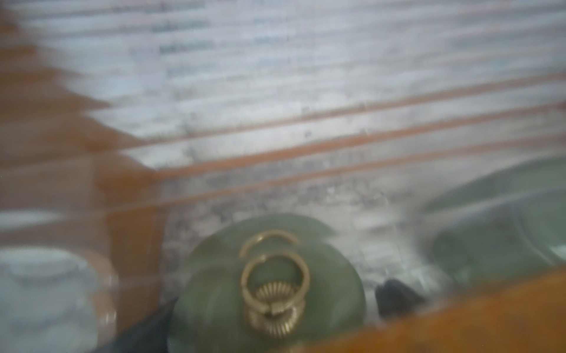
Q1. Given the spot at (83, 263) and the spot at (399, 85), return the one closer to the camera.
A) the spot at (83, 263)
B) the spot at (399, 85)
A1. A

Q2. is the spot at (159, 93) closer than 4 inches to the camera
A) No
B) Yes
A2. A

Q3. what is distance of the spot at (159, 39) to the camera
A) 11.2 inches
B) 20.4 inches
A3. A

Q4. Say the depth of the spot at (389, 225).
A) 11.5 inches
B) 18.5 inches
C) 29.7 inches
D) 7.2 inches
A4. D

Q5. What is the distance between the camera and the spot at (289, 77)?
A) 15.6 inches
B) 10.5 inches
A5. B

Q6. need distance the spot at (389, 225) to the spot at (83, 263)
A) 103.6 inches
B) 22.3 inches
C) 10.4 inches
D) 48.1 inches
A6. C

